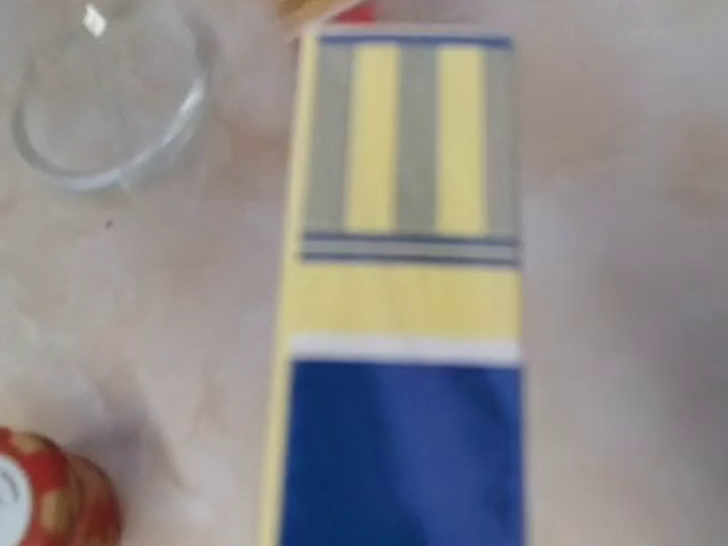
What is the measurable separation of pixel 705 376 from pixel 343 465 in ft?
0.58

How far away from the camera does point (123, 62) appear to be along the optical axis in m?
0.30

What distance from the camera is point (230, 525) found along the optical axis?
0.24 metres

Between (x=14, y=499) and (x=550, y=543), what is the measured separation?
0.396ft

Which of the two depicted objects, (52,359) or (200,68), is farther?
(200,68)

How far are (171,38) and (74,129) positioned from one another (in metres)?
0.04

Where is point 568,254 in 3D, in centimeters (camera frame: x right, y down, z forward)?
(5.0, -0.5, 24.2)

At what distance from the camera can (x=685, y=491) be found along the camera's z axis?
21.5 cm

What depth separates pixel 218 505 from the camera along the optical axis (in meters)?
0.24

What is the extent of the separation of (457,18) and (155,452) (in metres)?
0.14

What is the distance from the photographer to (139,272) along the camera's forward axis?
0.27 metres

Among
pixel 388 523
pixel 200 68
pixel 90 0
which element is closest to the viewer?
pixel 388 523

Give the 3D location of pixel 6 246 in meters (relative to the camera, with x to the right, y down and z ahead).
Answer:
(-0.104, -0.008, 0.285)

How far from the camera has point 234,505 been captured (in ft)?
0.78

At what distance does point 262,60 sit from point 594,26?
0.09m

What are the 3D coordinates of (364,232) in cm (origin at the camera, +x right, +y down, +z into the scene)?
(0.0, -0.3, 7.4)

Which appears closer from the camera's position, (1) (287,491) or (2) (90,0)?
(1) (287,491)

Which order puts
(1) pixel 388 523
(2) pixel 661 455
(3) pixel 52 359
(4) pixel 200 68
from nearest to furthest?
1. (1) pixel 388 523
2. (2) pixel 661 455
3. (3) pixel 52 359
4. (4) pixel 200 68

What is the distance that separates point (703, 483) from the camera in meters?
0.21

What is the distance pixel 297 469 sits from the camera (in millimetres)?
67

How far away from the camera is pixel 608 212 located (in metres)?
0.24

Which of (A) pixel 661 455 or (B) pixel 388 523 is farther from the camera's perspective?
(A) pixel 661 455

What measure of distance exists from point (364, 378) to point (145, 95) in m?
0.24
